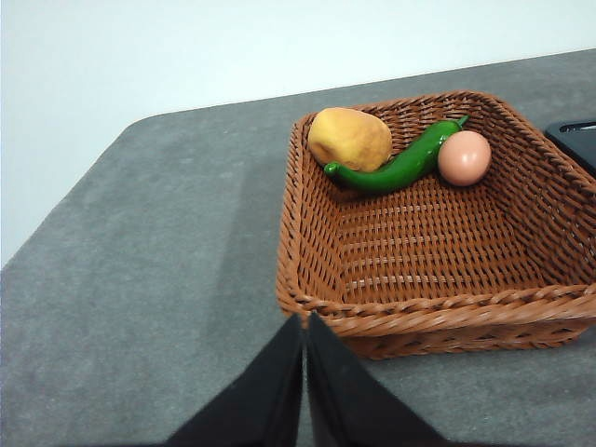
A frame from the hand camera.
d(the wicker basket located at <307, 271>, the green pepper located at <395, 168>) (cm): 16.6
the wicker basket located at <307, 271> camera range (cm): 25.0
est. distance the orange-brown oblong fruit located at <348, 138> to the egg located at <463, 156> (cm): 9.6
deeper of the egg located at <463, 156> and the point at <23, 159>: point at <23, 159>
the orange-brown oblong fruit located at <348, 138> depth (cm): 35.2
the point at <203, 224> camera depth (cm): 40.7
